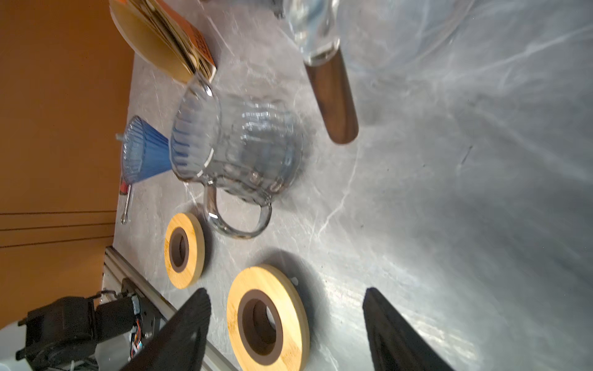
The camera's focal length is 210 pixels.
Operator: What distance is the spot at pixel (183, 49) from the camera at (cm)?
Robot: The spot at pixel (183, 49) appears at a camera distance of 30.6cm.
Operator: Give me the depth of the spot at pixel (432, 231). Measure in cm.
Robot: The estimated depth of the spot at pixel (432, 231) from the camera is 14.3cm.
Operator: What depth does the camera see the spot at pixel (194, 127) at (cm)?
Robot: The distance between the lens and the spot at pixel (194, 127) is 19.9cm.
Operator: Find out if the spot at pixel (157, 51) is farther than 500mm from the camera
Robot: No.
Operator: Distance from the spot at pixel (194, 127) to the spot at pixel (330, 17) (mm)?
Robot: Measured in 3D, the distance from the spot at pixel (330, 17) to the spot at pixel (194, 127) is 152mm.
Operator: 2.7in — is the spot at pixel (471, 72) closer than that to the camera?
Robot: No.
